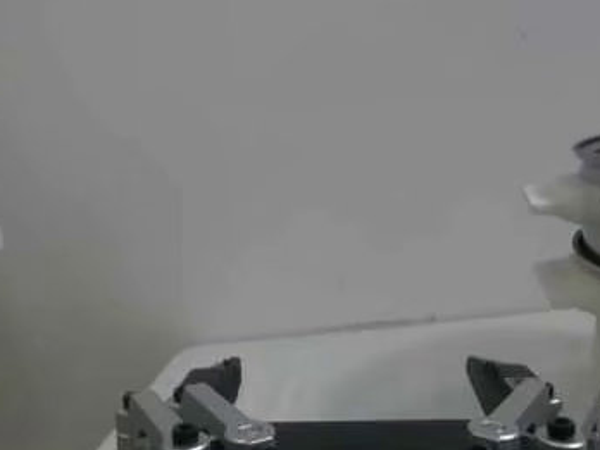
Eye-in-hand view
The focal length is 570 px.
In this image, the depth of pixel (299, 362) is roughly 0.643 m.
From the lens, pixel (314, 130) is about 0.689 m away.
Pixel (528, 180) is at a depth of 0.667 m.
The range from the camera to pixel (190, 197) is 0.729 m.
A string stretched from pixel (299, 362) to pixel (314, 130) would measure 0.274 m.
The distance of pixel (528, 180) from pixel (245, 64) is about 0.363 m.
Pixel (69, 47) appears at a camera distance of 0.707 m.
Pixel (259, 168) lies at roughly 0.708 m from the camera.
